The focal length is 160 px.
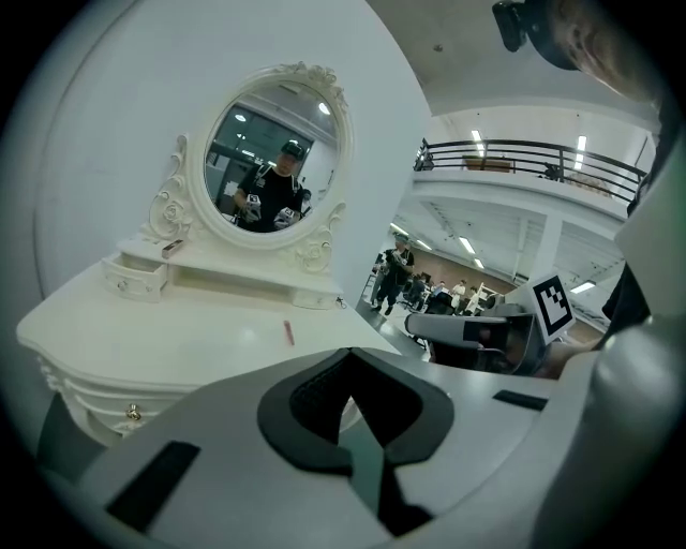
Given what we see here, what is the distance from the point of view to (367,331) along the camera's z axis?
57.9cm

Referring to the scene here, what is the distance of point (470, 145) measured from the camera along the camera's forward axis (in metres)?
2.061

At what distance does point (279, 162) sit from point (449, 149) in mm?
3571

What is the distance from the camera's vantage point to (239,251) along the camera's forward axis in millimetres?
493

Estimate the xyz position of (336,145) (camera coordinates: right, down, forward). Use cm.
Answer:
(-3.1, -49.5, 53.9)

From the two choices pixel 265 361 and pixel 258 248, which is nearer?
pixel 265 361

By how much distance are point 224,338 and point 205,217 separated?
0.362m

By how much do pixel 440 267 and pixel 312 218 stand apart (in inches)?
183.13

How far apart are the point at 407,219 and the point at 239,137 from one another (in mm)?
3871

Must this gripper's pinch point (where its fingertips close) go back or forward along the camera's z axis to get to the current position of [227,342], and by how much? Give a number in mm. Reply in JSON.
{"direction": "forward", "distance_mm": 181}

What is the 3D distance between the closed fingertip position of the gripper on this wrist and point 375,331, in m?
0.533

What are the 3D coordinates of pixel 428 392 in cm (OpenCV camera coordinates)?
(3.6, 5.1, 5.5)

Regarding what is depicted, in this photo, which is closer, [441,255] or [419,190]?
[419,190]

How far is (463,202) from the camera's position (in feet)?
7.150

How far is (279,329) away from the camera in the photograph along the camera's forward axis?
407mm

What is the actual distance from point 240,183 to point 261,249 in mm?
234

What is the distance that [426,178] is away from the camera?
2.558 meters

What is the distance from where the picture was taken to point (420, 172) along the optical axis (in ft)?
8.797

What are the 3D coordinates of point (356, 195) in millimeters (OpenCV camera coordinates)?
(52, -321, 644)

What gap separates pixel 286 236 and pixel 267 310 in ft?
0.865

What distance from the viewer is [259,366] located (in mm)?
279

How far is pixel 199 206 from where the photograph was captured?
0.370 meters

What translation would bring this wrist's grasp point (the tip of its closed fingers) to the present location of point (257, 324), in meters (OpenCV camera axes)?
(-0.235, 0.085, 0.278)

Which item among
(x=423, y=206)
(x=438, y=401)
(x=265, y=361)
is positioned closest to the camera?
(x=438, y=401)

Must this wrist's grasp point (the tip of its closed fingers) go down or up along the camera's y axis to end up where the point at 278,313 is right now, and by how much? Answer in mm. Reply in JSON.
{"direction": "down", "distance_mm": 76}

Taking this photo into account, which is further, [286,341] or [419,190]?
[419,190]

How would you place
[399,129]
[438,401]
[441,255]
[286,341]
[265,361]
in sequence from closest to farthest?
[438,401]
[265,361]
[286,341]
[399,129]
[441,255]
